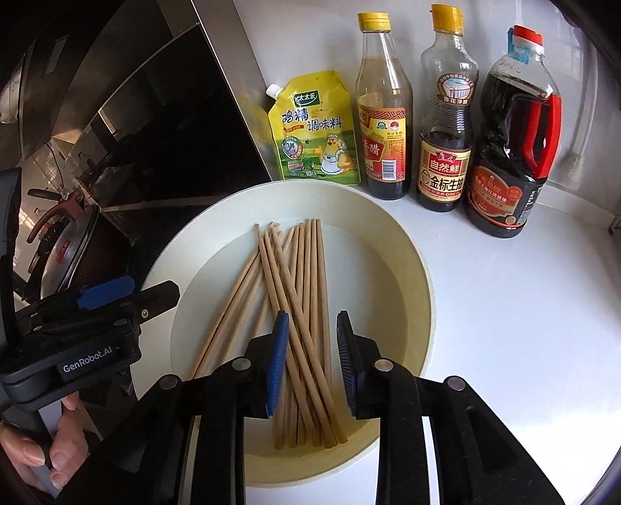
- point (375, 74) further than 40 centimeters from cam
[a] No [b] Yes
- [a]
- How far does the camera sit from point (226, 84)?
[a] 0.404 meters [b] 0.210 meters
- [b]
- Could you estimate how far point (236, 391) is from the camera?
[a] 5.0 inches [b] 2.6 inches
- [b]
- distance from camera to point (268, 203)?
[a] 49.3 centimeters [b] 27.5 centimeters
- [b]
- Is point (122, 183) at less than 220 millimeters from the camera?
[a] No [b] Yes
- [a]
